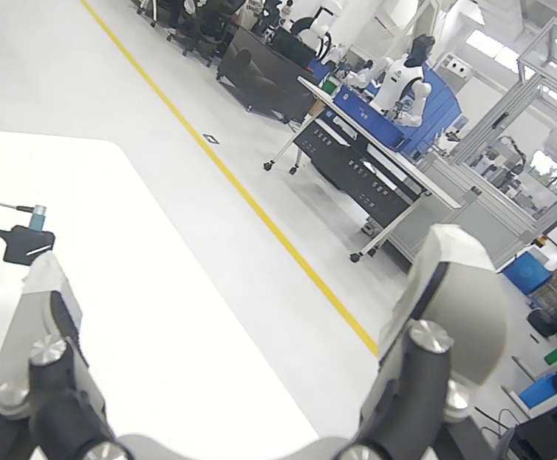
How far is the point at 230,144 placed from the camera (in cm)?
307.7

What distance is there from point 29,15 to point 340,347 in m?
3.461

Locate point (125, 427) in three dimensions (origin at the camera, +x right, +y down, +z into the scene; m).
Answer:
(-0.159, 0.211, 0.343)

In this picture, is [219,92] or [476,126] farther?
[219,92]

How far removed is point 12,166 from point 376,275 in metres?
2.604

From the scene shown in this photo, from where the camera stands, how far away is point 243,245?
2013 millimetres

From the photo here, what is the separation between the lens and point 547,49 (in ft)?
8.906

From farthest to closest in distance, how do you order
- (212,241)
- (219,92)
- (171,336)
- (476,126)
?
(219,92), (476,126), (212,241), (171,336)

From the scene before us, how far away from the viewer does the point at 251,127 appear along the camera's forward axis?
3.819m

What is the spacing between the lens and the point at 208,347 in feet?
1.590

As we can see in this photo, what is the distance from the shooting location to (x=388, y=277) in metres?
2.892

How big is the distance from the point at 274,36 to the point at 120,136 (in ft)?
9.500

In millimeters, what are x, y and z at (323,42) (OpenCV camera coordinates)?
(535, -2202, 4254)

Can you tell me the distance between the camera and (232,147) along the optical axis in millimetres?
3064

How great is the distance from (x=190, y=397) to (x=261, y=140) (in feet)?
11.232

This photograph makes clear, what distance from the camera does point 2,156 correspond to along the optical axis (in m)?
0.492

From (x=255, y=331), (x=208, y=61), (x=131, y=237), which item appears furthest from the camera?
(x=208, y=61)

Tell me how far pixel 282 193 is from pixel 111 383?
2616mm

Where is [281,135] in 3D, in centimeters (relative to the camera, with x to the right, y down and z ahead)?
(4.6, -111.7, 428.5)

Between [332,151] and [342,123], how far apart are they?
0.776 ft

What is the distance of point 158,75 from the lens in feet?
10.960

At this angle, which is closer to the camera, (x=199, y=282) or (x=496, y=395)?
(x=199, y=282)

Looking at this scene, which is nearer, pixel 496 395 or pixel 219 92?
pixel 496 395
